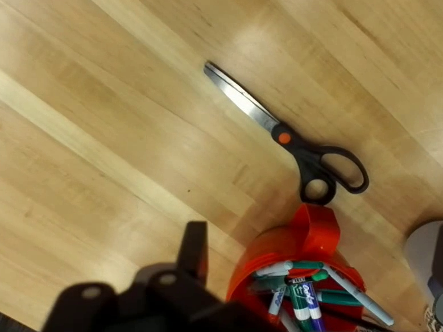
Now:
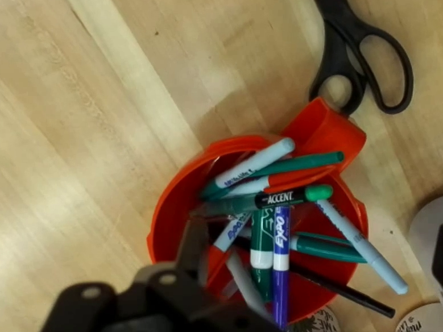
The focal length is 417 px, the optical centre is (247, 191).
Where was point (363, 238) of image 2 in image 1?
[360, 291]
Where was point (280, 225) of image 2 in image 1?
[307, 290]
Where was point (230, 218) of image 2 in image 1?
[273, 291]
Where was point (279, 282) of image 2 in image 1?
[317, 326]
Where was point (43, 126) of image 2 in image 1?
[137, 261]
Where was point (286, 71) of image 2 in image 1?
[279, 185]
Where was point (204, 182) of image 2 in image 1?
hidden
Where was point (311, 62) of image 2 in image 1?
[294, 175]
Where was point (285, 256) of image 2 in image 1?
[316, 309]
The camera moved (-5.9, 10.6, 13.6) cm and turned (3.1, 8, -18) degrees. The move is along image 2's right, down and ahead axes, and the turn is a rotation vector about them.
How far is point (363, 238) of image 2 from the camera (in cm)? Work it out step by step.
Match in image 1: (360, 291)
Lens distortion: small
With the camera's turn undone = (360, 291) rotated by (-3.1, -8, 18) degrees = (262, 333)
Parallax in x = 262 - 363 = -101 px
Pixels from centre = 262 - 247 = 15 px
Depth = (focal length * move right - pixels from centre * move ahead) / parallax = (417 * (-5.9) - 15 * 13.6) / (-101) = (-2460.3 - 204) / (-101) = -2664.3 / (-101) = 26.4 cm
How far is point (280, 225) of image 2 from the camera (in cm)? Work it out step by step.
Match in image 1: (307, 290)
Lens distortion: small
With the camera's turn undone = (307, 290) rotated by (-3.1, -8, 18) degrees = (212, 318)
Parallax in y = 318 - 225 = 93 px
Pixels from centre = 318 - 191 = 127 px
Depth = (focal length * move down - pixels from centre * move ahead) / parallax = (417 * 10.6 - 127 * 13.6) / 93 = (4420.2 - 1727.2) / 93 = 2693 / 93 = 29.0 cm
